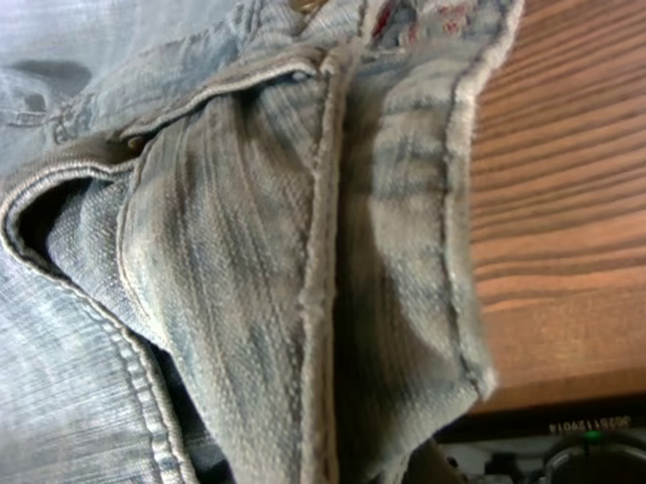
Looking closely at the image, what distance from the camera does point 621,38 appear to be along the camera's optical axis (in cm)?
17.6

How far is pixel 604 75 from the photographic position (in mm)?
184

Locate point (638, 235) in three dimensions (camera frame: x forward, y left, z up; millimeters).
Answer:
(211, -161, 3)

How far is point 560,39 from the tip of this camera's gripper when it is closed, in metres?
0.181

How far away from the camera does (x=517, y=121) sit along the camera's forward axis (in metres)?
0.205

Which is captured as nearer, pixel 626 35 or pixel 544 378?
pixel 626 35

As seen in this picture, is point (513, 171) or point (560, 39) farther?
point (513, 171)

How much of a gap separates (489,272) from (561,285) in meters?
0.040

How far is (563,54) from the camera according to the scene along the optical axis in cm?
18.6

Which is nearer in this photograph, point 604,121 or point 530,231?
point 604,121

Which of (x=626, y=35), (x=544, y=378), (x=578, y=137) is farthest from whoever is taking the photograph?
(x=544, y=378)

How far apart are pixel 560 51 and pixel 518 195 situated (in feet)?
0.231

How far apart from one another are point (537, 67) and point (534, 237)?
0.087 meters

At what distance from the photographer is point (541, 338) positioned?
0.256 m

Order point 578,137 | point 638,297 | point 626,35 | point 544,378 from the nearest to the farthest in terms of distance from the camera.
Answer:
1. point 626,35
2. point 578,137
3. point 638,297
4. point 544,378

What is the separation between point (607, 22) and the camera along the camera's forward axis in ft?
0.575

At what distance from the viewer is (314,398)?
0.255 feet

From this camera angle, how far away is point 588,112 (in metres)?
0.193

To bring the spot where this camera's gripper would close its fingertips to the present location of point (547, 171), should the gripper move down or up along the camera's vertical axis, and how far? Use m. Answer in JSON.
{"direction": "up", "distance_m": 0.070}

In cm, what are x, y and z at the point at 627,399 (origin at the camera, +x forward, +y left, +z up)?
(25.7, -19.0, -9.8)

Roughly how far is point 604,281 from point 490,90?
0.122m

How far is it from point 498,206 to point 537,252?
3.5cm

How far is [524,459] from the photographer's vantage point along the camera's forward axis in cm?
26.8

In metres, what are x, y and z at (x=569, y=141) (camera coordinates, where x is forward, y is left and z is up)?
(0.201, -0.119, 0.048)

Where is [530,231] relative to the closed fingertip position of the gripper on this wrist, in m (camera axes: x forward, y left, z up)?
(0.133, -0.106, 0.040)

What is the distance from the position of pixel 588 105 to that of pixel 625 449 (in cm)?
19.0
